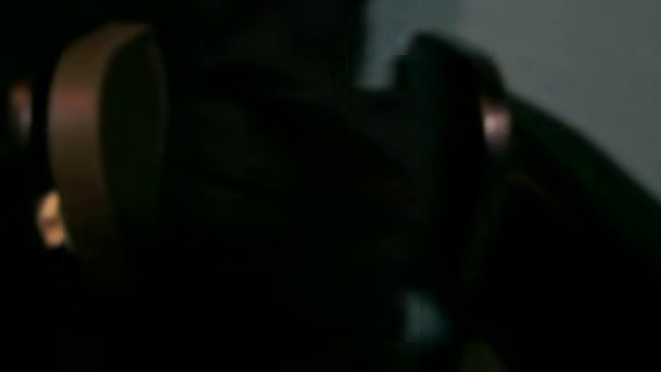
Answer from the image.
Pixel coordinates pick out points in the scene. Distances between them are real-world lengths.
Q1. how far apart pixel <555, 83> and pixel <627, 90>
A1. 0.010m.

Q2. how far apart pixel <483, 24> and pixel <587, 47>
A2. 0.016m.

Q3. what depth is pixel <651, 65> at
A3. 0.093m.

Q4. Depth reading at pixel <587, 47>?
A4. 0.097m.

Q5. How far away from the viewer does pixel <555, 83> sit?
A5. 0.099m.

Q6. Along the viewing direction, how far away is pixel <483, 24>?
A6. 0.103m.

Q7. Need depth of pixel <627, 90> from the camera.
A7. 0.095m.

